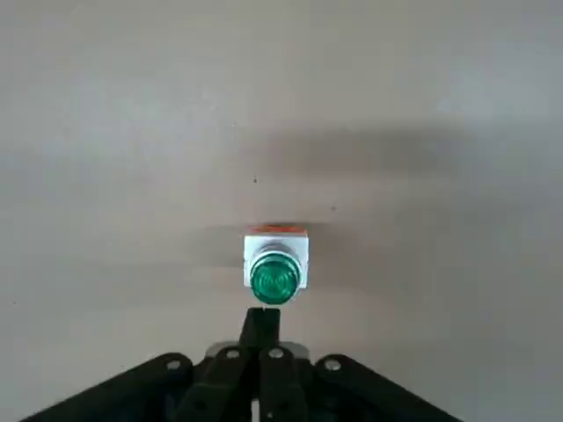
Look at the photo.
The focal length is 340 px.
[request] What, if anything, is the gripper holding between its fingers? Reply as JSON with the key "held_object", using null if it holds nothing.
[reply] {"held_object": null}
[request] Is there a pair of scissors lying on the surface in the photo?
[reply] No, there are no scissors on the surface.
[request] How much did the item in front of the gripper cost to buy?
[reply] The photo doesn't show its price, so I can't tell.
[request] Is the green button at (275,280) at less than 400 mm from the camera? Reply YES or NO.
[reply] YES.
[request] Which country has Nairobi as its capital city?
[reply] Nairobi is the capital of Kenya.
